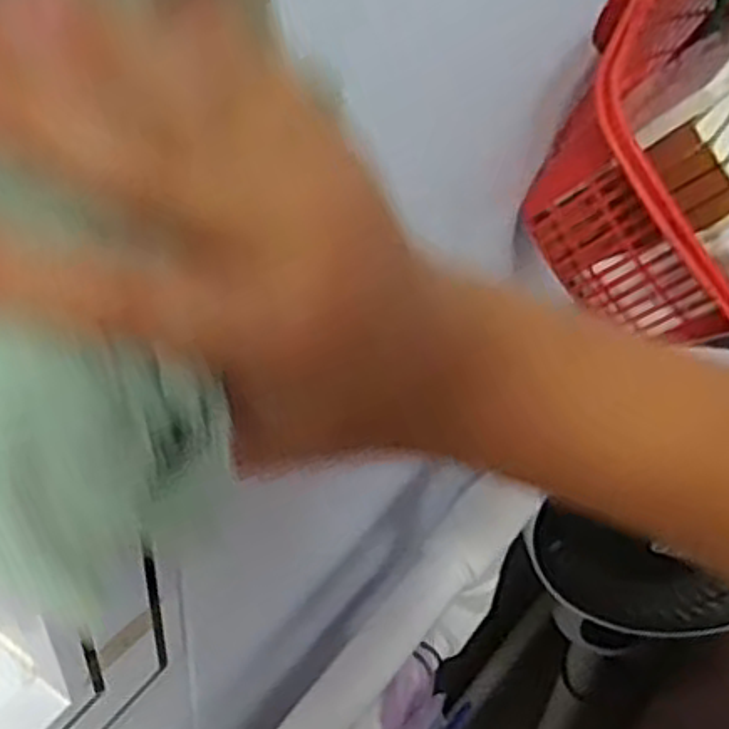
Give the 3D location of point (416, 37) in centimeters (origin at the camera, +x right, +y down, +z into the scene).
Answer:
(3.0, -19.4, 67.0)

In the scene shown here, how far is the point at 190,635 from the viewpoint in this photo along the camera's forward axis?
639 mm

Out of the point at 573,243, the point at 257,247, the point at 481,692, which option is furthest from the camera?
the point at 481,692

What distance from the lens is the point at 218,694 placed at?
0.636 metres

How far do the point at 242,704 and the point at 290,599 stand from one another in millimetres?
77

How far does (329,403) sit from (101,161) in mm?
77

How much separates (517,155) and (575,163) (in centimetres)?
16.6

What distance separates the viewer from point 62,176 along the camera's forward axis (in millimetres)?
184

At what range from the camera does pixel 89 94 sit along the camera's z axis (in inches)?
7.21

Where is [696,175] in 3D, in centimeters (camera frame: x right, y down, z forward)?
(14.4, -7.9, 47.5)

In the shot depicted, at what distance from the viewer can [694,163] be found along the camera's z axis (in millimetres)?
474

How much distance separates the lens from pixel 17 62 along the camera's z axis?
0.176 metres

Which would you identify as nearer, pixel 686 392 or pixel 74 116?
pixel 74 116

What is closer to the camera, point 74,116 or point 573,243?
point 74,116

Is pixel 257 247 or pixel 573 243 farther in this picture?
pixel 573 243

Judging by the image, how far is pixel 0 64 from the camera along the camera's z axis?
0.175 meters

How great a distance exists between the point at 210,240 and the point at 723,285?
0.332m

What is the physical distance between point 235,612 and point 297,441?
0.446 meters

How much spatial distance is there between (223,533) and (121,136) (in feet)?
1.655

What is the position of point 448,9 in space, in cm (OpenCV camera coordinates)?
(4.8, -20.7, 66.0)

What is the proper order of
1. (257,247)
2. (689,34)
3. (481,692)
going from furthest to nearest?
(481,692) > (689,34) > (257,247)

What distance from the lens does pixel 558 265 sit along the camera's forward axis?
542 mm

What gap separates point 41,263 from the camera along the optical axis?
0.187m
